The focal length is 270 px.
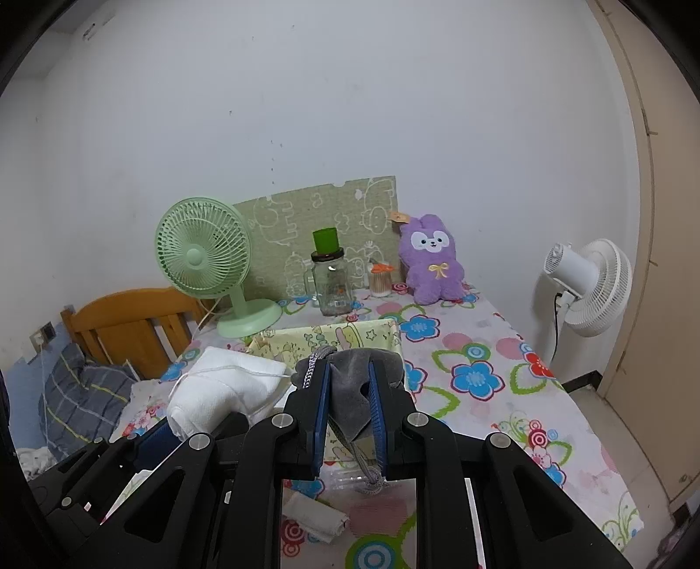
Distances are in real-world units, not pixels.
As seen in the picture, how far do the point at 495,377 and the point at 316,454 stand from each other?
1.166 ft

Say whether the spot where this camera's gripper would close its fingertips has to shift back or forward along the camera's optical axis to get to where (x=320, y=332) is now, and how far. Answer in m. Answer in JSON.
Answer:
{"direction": "forward", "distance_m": 0.232}

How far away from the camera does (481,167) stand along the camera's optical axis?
1.925ft

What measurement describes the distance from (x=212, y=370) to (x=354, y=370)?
0.091m

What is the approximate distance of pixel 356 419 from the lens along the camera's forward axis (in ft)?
0.364

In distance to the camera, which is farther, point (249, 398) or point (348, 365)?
point (249, 398)

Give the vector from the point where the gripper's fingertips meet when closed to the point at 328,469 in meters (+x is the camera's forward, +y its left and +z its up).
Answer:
(0.129, 0.023, -0.154)

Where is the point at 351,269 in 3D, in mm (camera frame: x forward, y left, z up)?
(705, -10, 78)

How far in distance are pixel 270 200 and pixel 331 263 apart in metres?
0.251

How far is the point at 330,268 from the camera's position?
0.557 m

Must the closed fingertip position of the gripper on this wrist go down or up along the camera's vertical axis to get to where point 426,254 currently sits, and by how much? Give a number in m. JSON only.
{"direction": "up", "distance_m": 0.135}

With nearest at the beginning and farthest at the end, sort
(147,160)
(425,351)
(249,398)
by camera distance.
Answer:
(249,398)
(425,351)
(147,160)

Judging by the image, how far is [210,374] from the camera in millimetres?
142

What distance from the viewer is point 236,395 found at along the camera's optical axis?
0.135 m

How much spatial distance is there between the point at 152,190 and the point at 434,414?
0.880 metres

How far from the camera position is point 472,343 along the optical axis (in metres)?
0.422

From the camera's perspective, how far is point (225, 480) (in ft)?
0.210

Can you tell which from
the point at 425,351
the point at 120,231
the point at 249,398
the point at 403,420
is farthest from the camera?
the point at 120,231

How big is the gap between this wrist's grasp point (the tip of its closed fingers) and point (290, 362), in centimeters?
27.1

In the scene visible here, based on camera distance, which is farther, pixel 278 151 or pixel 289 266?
pixel 289 266

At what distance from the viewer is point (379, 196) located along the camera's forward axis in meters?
0.628

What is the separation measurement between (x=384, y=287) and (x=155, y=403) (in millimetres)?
562

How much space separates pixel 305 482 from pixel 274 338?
0.199 meters

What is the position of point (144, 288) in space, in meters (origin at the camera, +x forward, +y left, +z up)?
(0.712, 0.678, 0.037)

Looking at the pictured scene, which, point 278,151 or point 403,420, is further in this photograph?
point 278,151

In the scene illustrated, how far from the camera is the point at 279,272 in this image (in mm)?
709

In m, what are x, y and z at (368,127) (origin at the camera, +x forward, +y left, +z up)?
(0.556, -0.049, 0.416)
